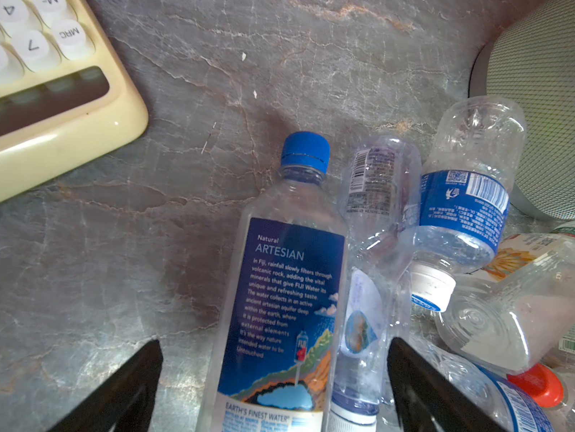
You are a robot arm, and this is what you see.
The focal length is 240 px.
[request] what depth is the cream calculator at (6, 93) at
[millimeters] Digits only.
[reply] 117
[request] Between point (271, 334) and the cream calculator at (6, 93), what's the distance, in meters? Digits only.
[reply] 0.176
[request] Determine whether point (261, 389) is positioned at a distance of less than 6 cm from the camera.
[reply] no
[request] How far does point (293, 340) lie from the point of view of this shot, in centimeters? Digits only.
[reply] 11.0
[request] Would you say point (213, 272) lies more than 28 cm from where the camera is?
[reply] no
